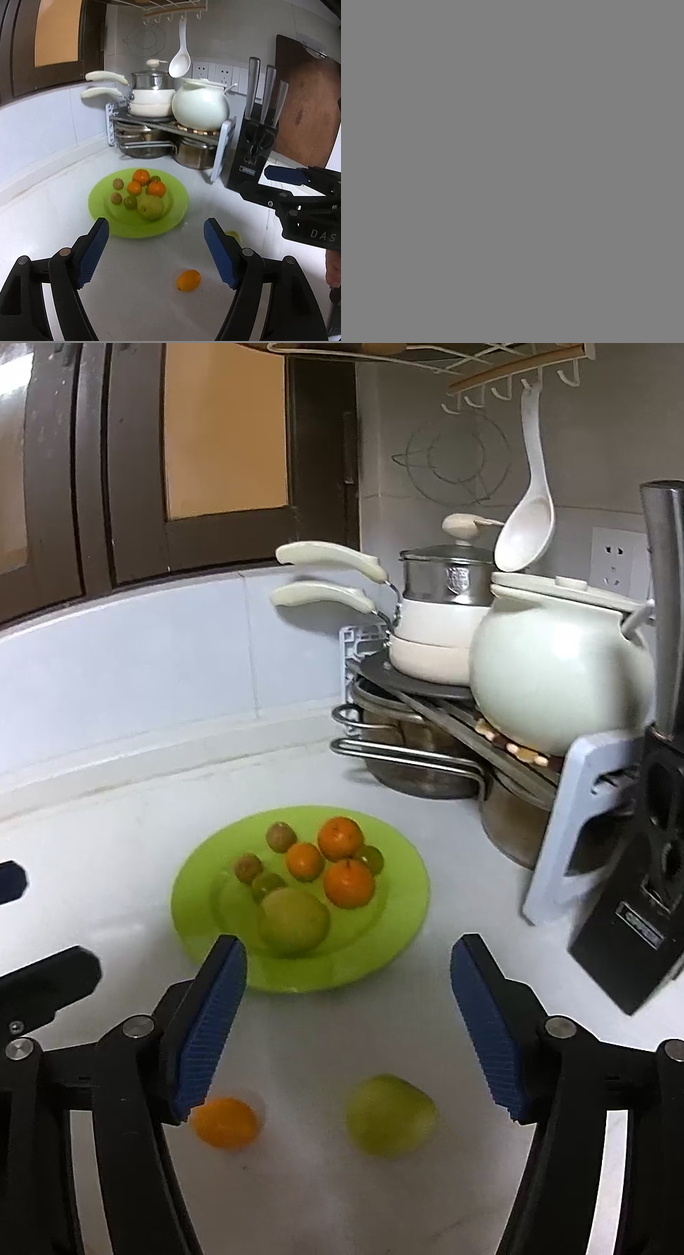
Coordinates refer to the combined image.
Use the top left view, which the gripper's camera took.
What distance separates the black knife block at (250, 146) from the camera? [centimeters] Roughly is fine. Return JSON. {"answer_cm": 34}
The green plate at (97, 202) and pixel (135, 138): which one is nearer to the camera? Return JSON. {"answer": "green plate at (97, 202)"}
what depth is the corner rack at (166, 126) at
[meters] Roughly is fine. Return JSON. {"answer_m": 0.43}
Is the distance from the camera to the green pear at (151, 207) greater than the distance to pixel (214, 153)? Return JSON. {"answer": false}
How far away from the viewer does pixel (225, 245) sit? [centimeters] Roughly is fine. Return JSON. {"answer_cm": 8}
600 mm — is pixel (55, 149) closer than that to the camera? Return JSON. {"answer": true}
